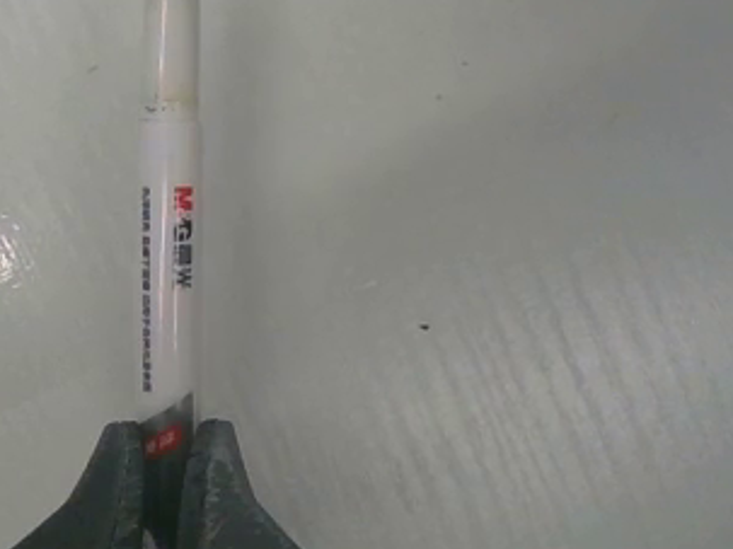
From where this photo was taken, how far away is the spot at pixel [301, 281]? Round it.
17 cm
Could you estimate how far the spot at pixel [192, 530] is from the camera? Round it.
10 cm
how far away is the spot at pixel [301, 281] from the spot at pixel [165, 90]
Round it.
5 cm
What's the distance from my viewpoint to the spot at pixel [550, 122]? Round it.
17 cm
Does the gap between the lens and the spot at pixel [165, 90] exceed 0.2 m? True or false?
false
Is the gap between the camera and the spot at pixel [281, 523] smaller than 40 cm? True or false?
true
